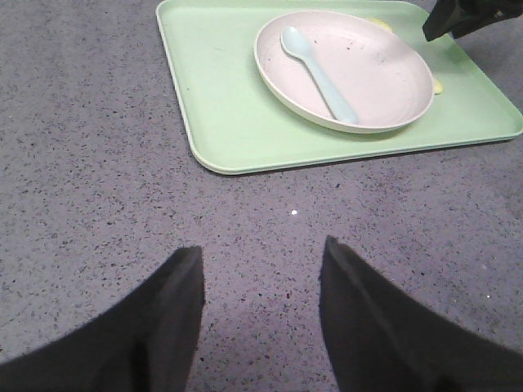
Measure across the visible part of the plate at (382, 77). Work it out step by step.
Physical span ≈ 19.3 cm
Edges: (254, 49), (432, 96)
Span in pixels = sqrt((432 - 254)^2 + (96 - 49)^2) = 184 px
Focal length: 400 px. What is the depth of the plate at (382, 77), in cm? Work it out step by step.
Distance = focal length * physical span / span in pixels = 400 * 19.3 / 184 = 42.0 cm
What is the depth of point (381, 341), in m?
0.076
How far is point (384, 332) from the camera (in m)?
0.075
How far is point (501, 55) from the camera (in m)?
0.557
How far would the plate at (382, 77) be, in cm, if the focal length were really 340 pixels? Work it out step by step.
Distance = focal length * physical span / span in pixels = 340 * 19.3 / 184 = 35.7 cm
